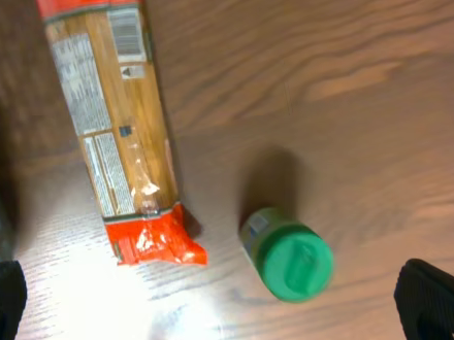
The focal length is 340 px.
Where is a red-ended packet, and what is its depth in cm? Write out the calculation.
Location: (97, 26)
Edge pixels: (77, 134), (162, 113)
Size in pixels = √((162 − 77)² + (134 − 113)²) = 88 px
Real size ≈ 7.8 cm
Depth = focal length × real size ÷ size in pixels = 340 × 7.8 ÷ 88 = 30.1 cm
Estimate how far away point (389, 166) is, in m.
0.391
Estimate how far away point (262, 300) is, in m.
0.391
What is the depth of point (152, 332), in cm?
37.3
